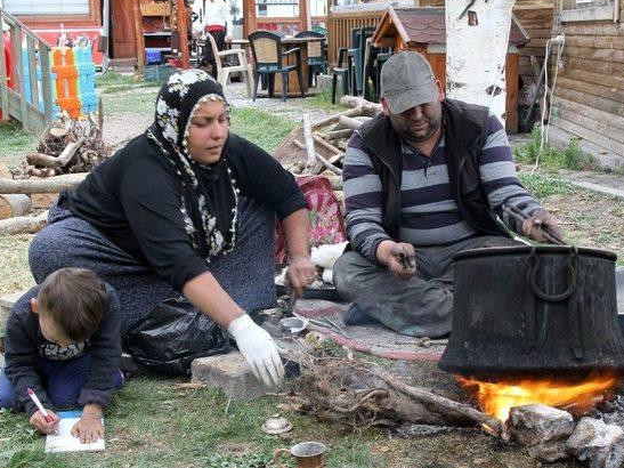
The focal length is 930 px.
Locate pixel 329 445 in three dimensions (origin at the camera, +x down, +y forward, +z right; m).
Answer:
(0.75, 3.31, 0.06)

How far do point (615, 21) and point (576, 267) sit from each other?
6.54 metres

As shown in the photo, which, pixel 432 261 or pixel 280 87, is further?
pixel 280 87

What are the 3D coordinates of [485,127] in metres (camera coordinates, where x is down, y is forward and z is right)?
(-0.49, 4.32, 0.80)

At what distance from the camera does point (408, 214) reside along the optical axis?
4.49 metres

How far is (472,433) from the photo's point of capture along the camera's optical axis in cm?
333

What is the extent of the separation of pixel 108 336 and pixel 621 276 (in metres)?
2.49

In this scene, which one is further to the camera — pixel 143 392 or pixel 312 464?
pixel 143 392

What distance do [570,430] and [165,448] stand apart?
1422 millimetres

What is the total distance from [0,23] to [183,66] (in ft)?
35.2

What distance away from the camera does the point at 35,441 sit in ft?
11.3

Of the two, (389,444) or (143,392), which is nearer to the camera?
(389,444)

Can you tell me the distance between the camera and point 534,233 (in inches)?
151

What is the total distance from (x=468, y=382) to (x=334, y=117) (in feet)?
17.9

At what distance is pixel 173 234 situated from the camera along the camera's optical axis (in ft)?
12.0

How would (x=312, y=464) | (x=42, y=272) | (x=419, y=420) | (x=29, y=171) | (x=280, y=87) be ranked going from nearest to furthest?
1. (x=312, y=464)
2. (x=419, y=420)
3. (x=42, y=272)
4. (x=29, y=171)
5. (x=280, y=87)

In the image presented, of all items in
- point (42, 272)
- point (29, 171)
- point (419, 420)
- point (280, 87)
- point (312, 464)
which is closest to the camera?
point (312, 464)

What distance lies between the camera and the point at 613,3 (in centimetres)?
919

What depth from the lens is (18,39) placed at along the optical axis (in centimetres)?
1362

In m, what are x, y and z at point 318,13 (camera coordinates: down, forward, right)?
(-6.92, 29.29, 0.22)

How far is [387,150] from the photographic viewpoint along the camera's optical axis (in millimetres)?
4345

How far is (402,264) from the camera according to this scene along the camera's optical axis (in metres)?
3.95

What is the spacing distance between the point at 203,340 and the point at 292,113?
11.6 m
